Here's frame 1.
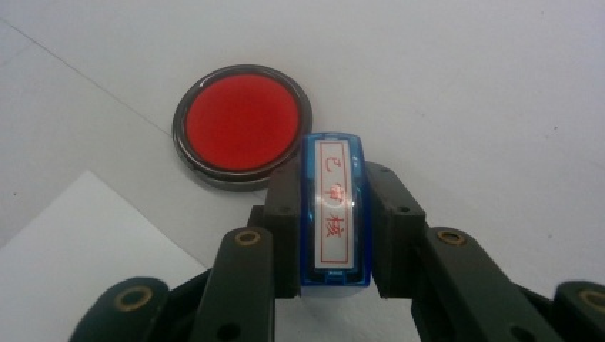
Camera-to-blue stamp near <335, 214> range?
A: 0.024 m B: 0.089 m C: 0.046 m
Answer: B
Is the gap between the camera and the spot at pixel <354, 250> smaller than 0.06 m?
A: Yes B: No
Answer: B
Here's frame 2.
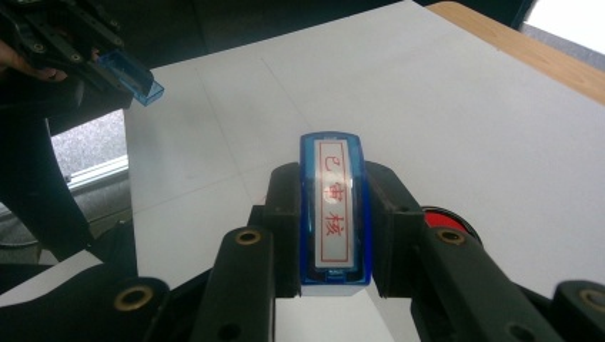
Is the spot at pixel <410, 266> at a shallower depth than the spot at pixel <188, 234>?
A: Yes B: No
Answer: A
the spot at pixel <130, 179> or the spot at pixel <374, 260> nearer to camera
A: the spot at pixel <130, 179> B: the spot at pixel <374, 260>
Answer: B
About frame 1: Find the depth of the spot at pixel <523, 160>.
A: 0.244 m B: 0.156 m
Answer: B
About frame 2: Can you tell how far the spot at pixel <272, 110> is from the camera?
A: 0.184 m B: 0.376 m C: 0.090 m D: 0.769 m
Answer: B
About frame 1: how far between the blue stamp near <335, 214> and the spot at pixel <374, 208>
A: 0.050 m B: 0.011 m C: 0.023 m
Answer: B
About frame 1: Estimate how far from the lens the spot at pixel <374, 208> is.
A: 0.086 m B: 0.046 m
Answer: A
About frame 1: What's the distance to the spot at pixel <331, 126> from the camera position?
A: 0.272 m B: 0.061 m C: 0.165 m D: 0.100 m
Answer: C
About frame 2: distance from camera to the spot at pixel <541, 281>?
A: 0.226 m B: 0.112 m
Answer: A
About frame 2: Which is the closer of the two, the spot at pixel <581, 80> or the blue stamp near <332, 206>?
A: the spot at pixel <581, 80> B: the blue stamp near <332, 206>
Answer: B
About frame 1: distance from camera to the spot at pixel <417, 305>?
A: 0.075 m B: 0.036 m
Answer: A
